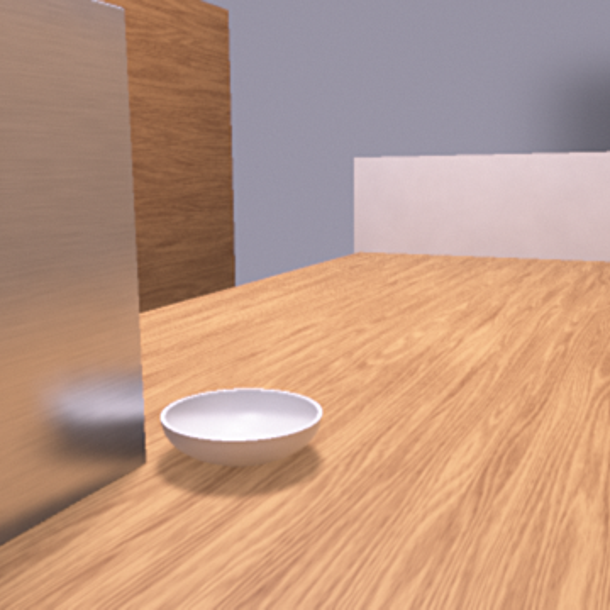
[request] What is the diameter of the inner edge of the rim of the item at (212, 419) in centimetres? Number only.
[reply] 8.3
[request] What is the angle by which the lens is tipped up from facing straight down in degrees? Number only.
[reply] 80
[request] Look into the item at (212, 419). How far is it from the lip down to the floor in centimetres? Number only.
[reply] 2.0
